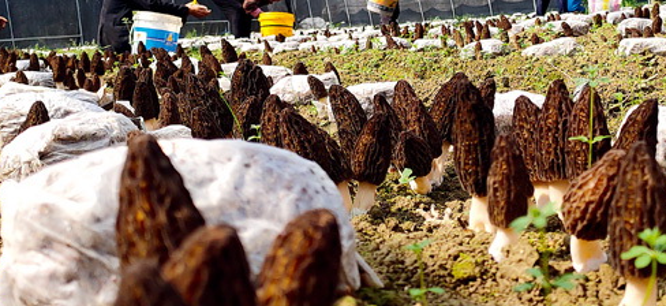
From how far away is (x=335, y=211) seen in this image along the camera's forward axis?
6.99 ft

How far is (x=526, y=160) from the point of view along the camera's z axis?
2.91 metres

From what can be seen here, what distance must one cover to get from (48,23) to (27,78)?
77.7 ft

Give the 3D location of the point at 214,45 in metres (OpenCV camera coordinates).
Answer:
(-2.04, -1.88, 14.66)

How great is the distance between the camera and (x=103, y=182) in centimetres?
202

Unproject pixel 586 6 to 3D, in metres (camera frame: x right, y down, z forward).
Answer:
(4.15, -2.41, 13.15)

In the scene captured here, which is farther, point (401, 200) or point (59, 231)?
point (401, 200)

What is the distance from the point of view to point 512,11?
68.0 feet

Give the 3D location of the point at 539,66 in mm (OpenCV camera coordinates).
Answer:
(1679, -703, 6559)

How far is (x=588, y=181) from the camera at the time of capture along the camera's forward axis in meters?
2.15

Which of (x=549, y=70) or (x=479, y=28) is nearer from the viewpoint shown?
(x=549, y=70)

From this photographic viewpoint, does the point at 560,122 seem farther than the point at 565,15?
No

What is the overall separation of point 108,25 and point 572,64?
695 cm

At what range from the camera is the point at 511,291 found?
231 cm

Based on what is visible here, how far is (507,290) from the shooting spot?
2326 millimetres

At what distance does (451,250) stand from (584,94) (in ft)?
2.24

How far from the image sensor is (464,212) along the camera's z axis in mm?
3136

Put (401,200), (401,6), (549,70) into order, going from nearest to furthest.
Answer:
(401,200), (549,70), (401,6)

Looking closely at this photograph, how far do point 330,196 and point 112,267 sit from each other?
0.56m

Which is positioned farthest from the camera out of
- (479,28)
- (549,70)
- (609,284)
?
(479,28)

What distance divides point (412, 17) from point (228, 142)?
972 inches

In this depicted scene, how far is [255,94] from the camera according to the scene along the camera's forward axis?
459cm

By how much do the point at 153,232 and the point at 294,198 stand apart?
0.49m
